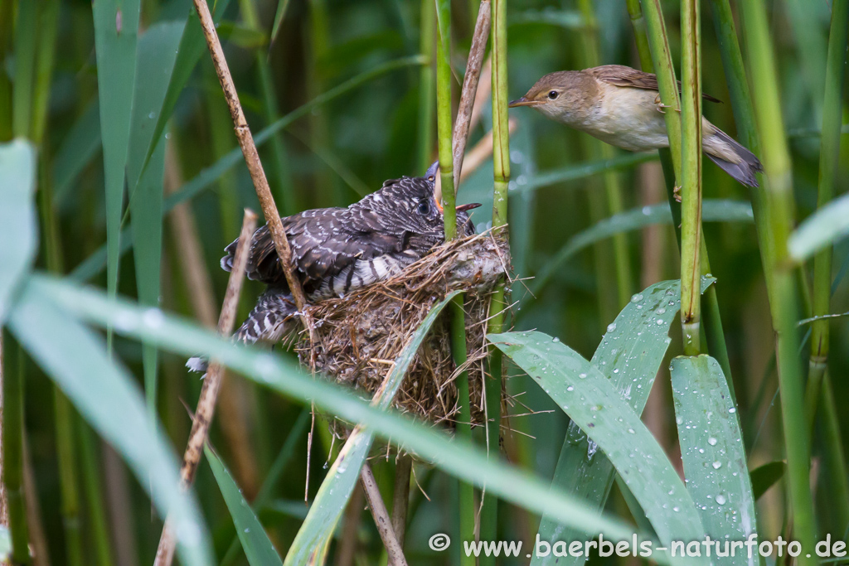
For the thick green stalk at (445, 125) versus the nest attached to reeds, the deeper object is the nest attached to reeds.
The distance of the nest attached to reeds at (395, 320) from the thick green stalk at (445, 125) is about 0.151 m.
The breadth of the nest attached to reeds is about 0.091 m.
The physical width of the thick green stalk at (445, 125) comes out to 0.007 m.
